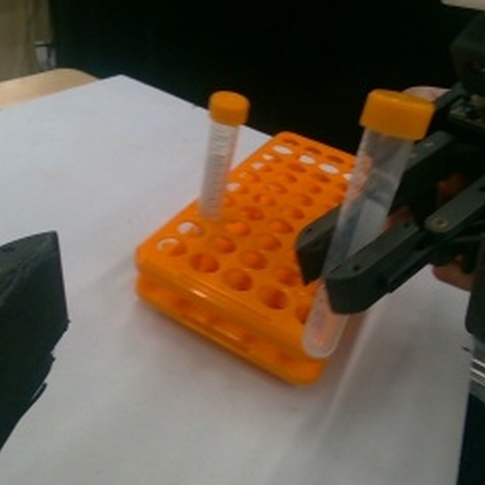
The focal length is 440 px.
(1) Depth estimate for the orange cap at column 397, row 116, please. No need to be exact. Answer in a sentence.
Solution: Its depth is about 5 in.
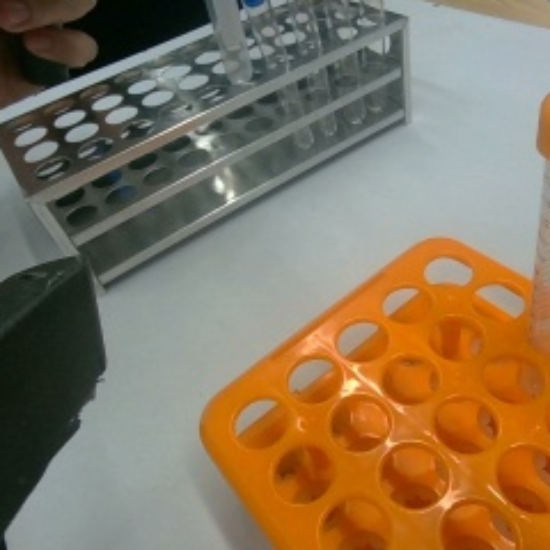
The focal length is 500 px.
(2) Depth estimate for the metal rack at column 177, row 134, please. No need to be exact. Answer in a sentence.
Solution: Its depth is about 10 in.
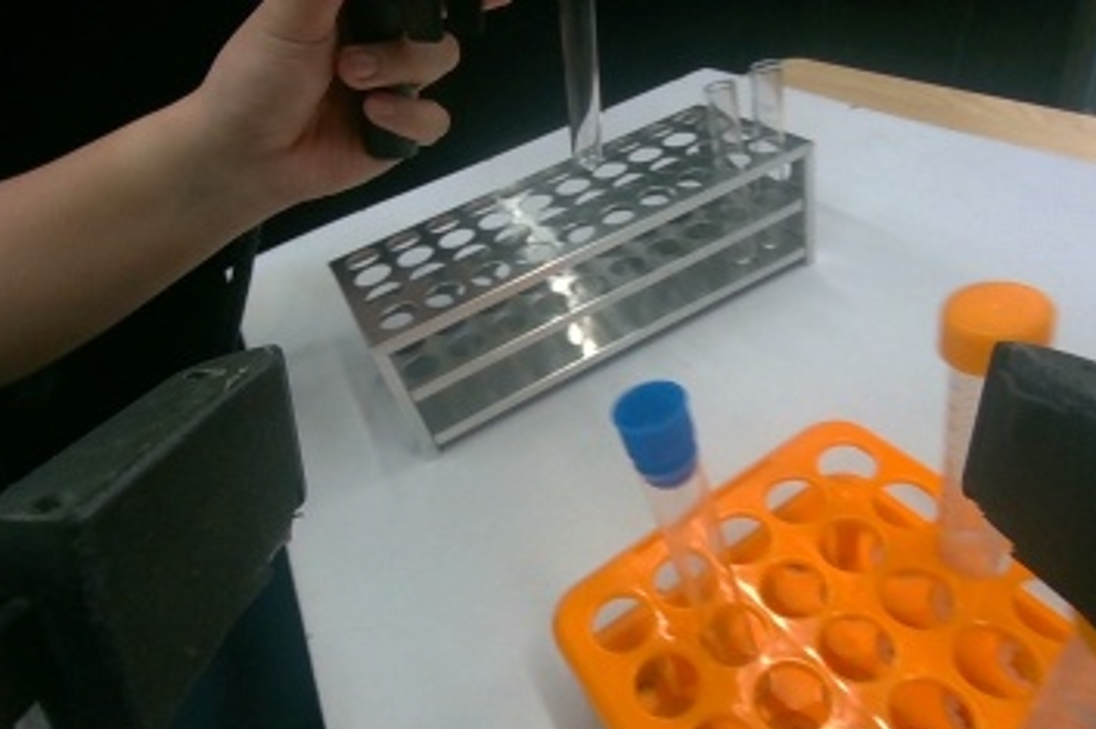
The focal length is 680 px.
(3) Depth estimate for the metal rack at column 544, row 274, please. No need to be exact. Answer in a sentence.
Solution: Its depth is about 12 in.
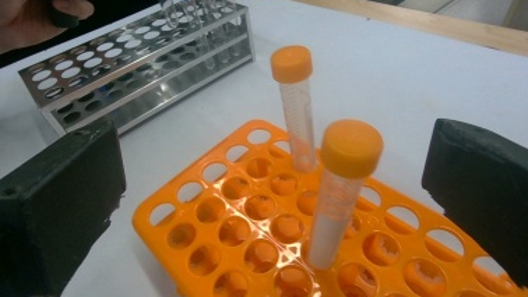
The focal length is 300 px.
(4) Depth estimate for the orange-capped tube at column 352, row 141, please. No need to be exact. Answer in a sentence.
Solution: Its depth is about 4 in.
